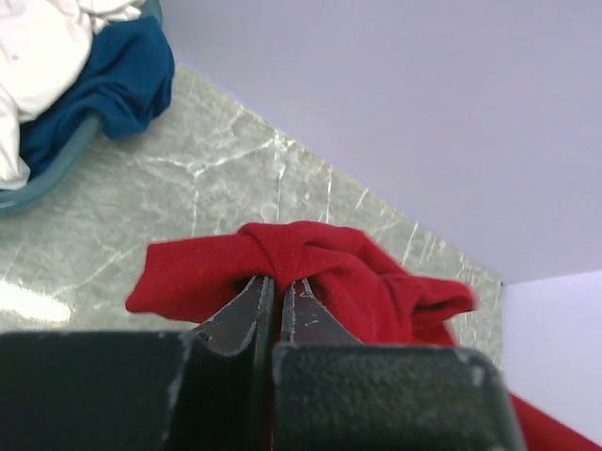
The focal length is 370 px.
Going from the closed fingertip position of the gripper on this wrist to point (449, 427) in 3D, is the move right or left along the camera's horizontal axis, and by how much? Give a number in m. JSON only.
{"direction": "right", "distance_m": 0.018}

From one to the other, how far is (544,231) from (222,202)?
62.2 centimetres

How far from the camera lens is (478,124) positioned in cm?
53.7

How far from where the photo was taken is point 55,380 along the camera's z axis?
0.031m

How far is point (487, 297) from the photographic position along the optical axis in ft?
2.836

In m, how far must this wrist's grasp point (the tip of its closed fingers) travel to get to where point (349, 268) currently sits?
0.027

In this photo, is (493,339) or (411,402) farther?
(493,339)

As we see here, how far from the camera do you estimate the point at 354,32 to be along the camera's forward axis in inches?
18.14

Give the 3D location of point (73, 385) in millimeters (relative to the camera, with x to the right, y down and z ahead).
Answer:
(-19, 13, 31)

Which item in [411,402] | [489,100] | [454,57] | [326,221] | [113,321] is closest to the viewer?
[411,402]

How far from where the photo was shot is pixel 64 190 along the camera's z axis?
415 millimetres

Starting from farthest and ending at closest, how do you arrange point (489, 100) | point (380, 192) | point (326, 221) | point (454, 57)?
1. point (380, 192)
2. point (326, 221)
3. point (489, 100)
4. point (454, 57)

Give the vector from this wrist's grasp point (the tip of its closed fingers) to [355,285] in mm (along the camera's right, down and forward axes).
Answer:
(30, 7, 9)

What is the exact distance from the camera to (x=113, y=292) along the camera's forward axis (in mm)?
416

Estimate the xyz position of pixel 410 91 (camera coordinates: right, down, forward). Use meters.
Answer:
(0.156, -0.192, 0.516)

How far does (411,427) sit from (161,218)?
1.573 ft

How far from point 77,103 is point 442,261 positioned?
2.344 feet

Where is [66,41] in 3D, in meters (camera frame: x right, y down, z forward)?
(-0.239, -0.191, 0.373)

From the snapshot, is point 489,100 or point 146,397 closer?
point 146,397

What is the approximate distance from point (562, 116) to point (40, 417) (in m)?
0.622

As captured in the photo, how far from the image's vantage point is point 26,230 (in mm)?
385

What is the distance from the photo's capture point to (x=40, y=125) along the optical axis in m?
0.368

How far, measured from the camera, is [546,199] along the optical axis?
0.637m

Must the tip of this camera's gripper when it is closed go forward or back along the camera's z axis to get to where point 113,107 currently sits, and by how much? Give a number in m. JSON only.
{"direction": "forward", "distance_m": 0.233}

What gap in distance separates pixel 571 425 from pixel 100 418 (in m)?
0.943

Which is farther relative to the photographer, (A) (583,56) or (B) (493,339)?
(B) (493,339)

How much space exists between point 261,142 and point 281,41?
0.158 m
